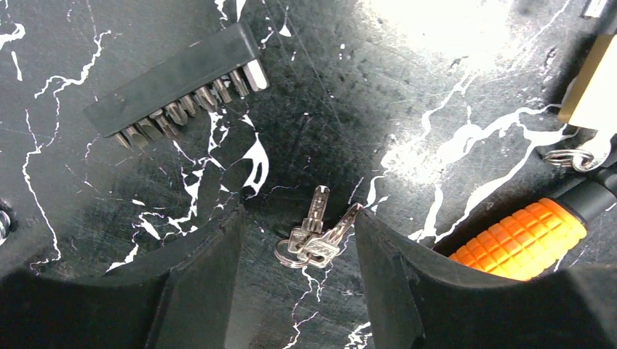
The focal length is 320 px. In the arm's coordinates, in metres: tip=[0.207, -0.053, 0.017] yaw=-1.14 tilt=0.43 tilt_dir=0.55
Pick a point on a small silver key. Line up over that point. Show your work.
Small silver key: pixel (311, 227)
Where the gripper would land: (298, 210)
Error right in the picture ≈ 0.006 m
Error up in the picture ≈ -0.008 m
Picture right, in the arm's axes = (cos(yaw), sin(yaw)) = (cos(-1.14), sin(-1.14)) = (0.418, -0.909)
Picture up, in the arm's axes = (-sin(yaw), cos(yaw)) = (0.909, 0.418)
Move = error right × picture right + error up × picture up = 0.006 × (0.418, -0.909) + (-0.008) × (0.909, 0.418) = (-0.005, -0.009) m
Goal = tip + move = (0.207, -0.053) + (-0.005, -0.009) = (0.202, -0.062) m
Length of the move = √((-0.005)² + (-0.009)²) = 0.010 m
Lined up already (within 0.02 m)? 0.010 < 0.02, so yes
